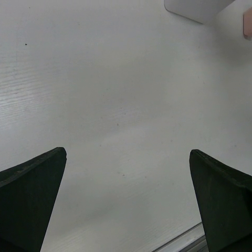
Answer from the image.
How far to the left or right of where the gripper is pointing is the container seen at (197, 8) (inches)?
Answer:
4.4 inches right.
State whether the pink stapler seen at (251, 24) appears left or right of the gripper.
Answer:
Right.
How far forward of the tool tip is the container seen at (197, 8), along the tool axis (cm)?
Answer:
29.5 centimeters.
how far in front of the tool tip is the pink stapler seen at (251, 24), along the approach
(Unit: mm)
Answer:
345 millimeters.
